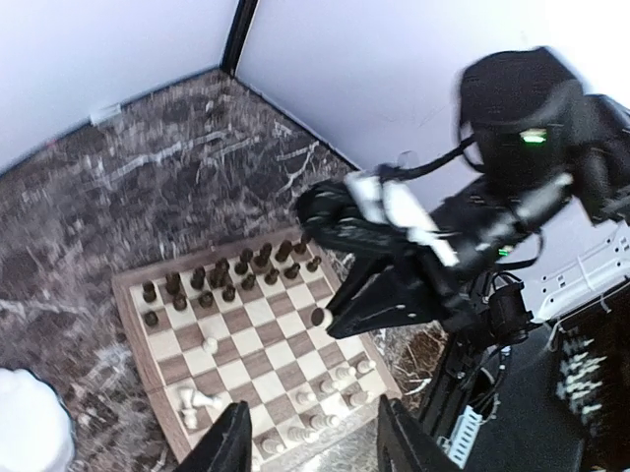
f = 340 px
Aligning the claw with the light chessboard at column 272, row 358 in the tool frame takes 44 millimetres left and 197 millimetres down.
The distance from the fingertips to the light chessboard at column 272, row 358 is 303 millimetres.
